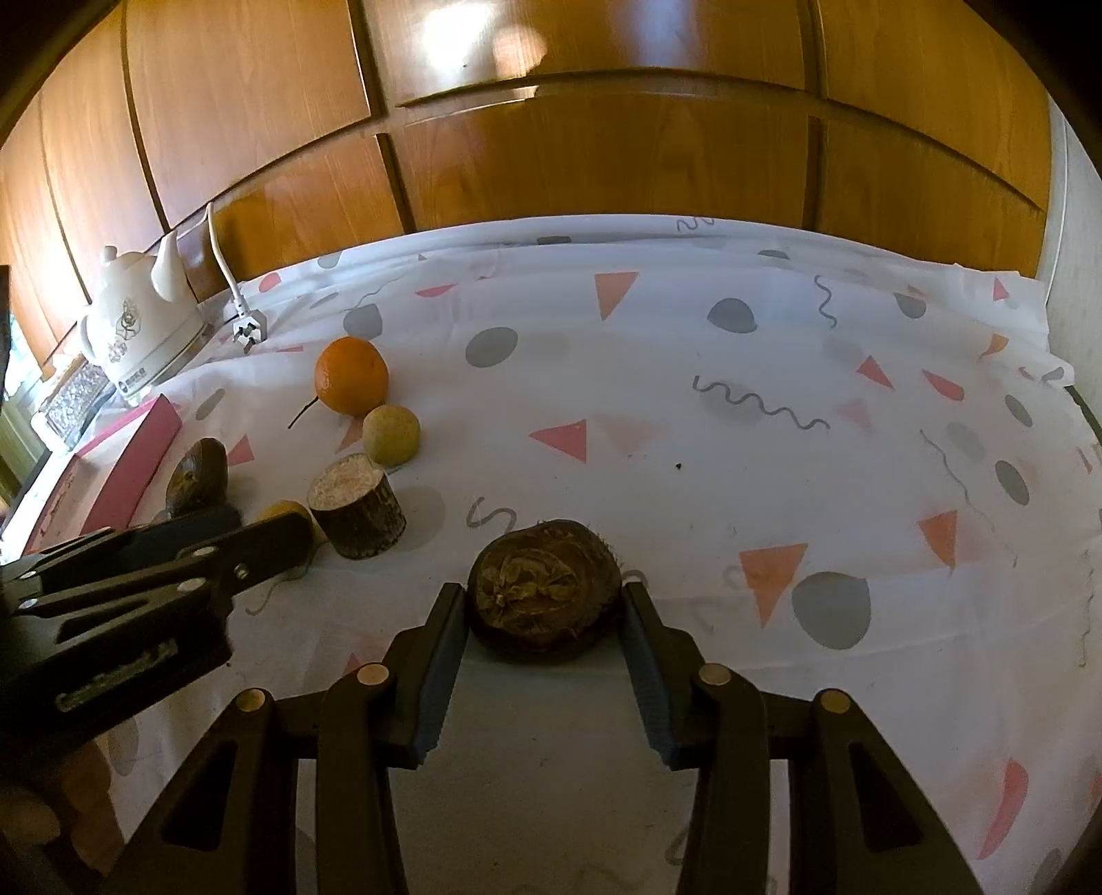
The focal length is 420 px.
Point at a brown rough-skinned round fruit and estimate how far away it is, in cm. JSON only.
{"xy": [545, 585], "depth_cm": 10.7}
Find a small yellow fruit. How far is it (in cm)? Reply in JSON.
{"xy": [392, 430], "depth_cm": 16.7}
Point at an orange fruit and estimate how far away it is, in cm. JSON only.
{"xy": [350, 371], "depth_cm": 18.6}
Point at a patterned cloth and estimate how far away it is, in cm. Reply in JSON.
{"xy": [839, 458], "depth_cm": 14.7}
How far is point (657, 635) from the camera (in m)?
0.089
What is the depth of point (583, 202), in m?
0.319
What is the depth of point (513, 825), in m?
0.081
